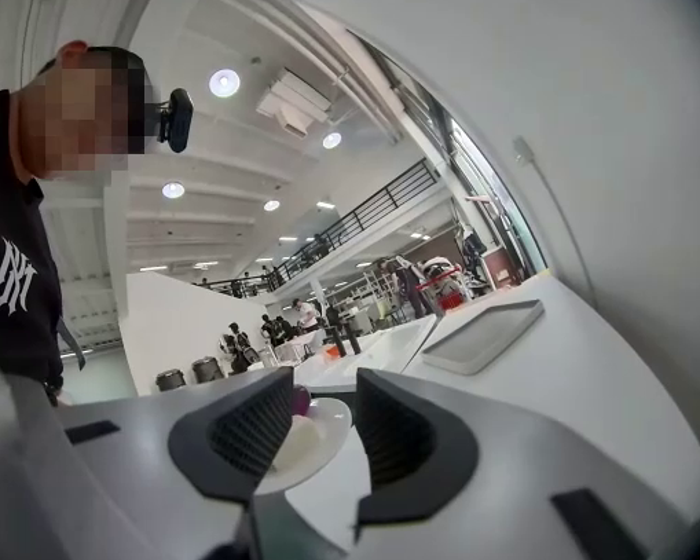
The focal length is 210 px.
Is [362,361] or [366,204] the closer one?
[362,361]

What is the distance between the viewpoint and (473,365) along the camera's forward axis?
48.0 cm

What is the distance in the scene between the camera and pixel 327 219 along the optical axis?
6.409 metres

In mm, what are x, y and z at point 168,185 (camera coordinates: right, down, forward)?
(-4259, -2247, 3500)

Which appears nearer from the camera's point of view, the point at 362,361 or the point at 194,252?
the point at 362,361

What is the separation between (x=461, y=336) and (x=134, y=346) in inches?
189.37

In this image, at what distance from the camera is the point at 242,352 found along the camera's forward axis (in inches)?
152.85

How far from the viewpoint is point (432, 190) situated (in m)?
5.129

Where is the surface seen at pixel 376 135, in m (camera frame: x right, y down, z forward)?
(0.863, -4.159, 5.253)

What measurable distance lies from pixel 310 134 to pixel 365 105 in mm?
1578

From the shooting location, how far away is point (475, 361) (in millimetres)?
480

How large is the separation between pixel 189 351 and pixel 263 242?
167.27 inches

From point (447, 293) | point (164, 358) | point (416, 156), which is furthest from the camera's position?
point (416, 156)

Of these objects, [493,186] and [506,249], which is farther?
[506,249]

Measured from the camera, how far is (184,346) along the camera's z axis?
3424mm

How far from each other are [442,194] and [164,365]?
7471 millimetres

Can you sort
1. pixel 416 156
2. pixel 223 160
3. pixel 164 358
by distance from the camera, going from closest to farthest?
pixel 164 358, pixel 223 160, pixel 416 156

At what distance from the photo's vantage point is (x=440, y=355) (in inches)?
25.98

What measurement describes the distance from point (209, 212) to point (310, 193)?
311.9cm

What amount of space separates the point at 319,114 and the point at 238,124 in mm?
1916

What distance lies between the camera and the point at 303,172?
569.5 centimetres

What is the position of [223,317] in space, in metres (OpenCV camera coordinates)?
(-3.124, 0.972, 4.553)

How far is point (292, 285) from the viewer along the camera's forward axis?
22.124 feet
